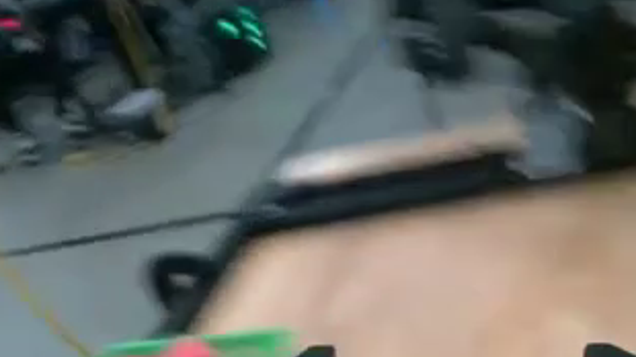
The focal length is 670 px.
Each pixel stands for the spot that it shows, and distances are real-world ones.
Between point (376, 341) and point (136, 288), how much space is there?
2.341 m

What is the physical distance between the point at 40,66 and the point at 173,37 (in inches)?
34.33

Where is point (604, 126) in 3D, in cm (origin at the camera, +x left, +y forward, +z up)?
(-24.7, 55.7, 4.6)

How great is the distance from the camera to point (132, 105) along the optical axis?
447.0 cm

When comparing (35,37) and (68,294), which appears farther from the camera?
(35,37)

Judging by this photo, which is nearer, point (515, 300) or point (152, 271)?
point (515, 300)

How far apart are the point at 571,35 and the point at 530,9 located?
40mm

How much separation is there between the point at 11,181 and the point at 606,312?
4.825 m

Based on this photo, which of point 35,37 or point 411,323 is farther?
point 35,37

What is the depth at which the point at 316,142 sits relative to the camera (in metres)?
3.379

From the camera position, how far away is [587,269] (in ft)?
1.525

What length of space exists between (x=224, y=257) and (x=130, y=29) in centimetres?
433.0

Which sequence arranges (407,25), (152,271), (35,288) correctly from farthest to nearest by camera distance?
(35,288) > (152,271) > (407,25)

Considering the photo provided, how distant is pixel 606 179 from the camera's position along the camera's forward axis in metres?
0.566

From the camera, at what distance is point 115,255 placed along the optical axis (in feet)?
10.019

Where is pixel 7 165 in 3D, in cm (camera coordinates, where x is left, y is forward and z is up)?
(220.5, 506.8, 7.7)

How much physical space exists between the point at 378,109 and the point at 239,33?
1.833 metres

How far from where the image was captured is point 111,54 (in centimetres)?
476.2

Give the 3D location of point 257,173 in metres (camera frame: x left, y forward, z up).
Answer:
(0.284, 3.313, 0.017)

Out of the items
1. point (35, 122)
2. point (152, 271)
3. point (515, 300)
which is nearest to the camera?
point (515, 300)

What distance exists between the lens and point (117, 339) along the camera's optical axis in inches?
92.85

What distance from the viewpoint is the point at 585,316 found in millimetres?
421

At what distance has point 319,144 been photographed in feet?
10.950
